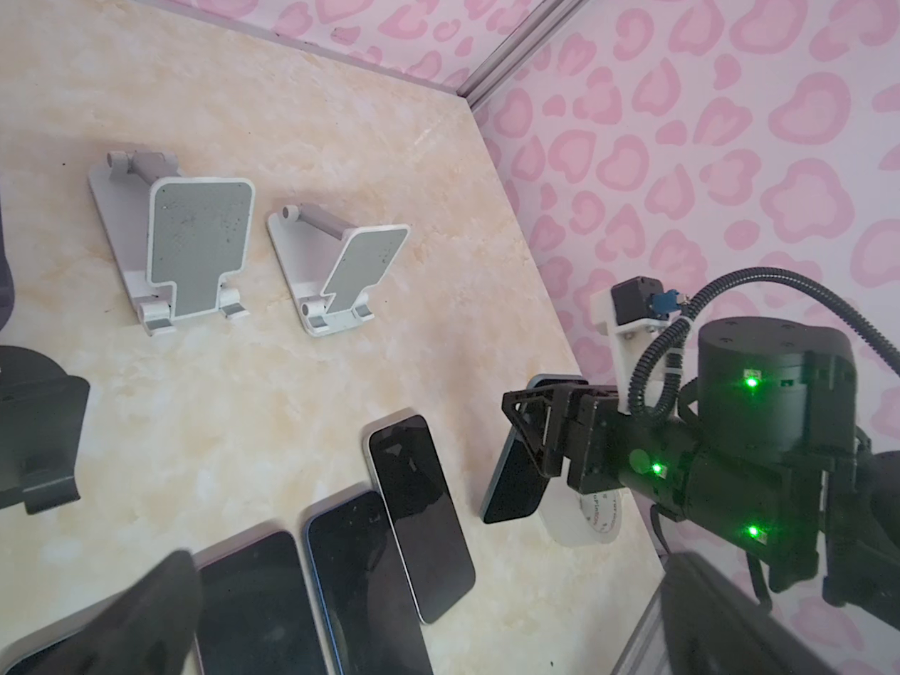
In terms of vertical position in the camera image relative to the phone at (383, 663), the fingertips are further up.
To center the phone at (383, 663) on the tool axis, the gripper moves 3.4 centimeters to the left and 27.8 centimeters down.
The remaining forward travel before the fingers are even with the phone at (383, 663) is 13.3 centimeters.
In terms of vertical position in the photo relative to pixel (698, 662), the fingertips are further up.
